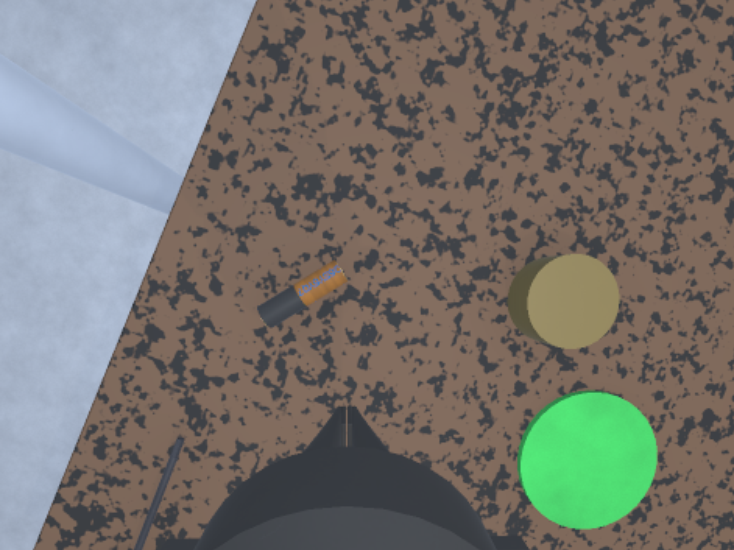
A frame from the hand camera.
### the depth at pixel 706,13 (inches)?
8.8 in

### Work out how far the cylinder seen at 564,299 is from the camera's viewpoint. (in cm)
18.9 cm

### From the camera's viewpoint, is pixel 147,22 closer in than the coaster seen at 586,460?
no

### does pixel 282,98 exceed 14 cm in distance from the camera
yes

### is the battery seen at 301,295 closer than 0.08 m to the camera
no

